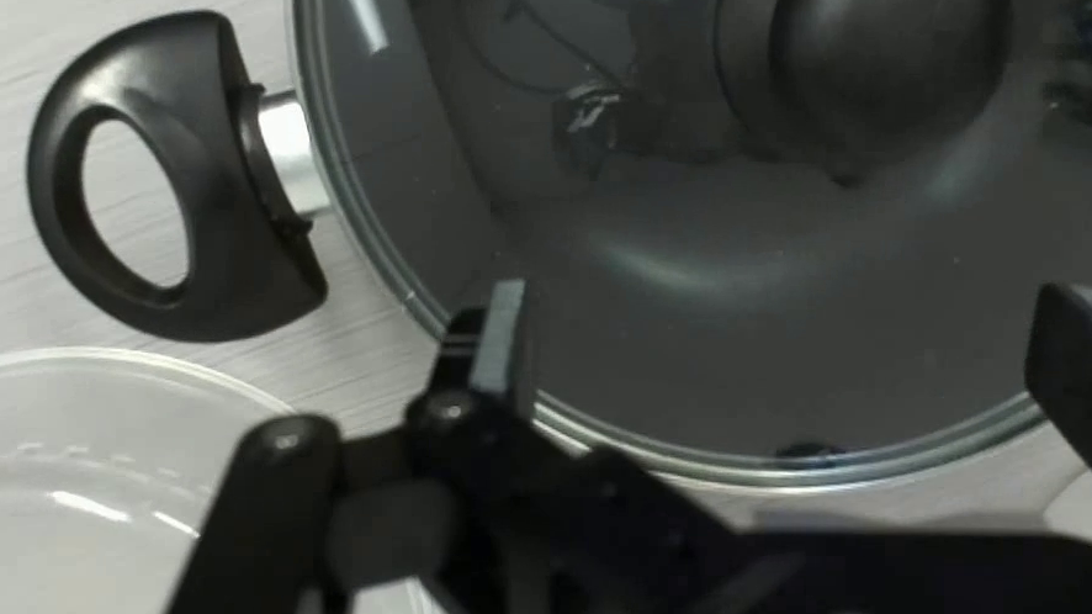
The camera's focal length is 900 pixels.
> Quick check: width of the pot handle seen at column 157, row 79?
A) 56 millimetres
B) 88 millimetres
A
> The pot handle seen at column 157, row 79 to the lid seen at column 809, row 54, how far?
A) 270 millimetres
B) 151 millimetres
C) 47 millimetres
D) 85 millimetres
B
